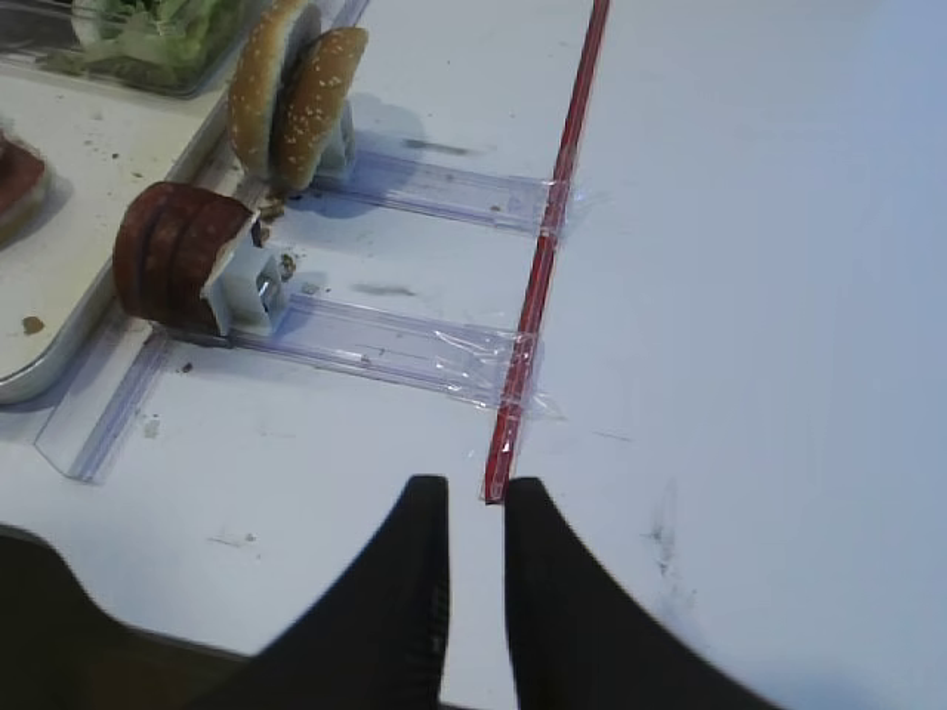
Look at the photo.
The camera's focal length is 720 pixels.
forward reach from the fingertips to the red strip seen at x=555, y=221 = 0.289 metres.
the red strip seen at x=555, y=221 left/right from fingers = 0.045 metres right.
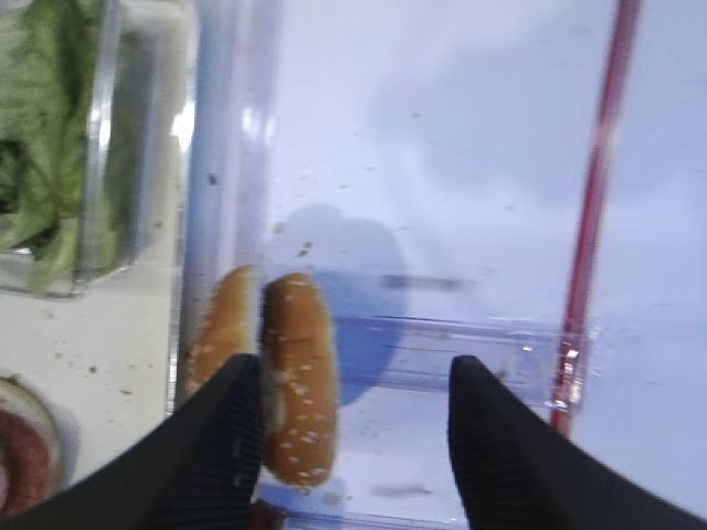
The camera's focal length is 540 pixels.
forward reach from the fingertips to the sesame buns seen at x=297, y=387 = 0.069 metres.
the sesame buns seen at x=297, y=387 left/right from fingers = 0.021 metres left.
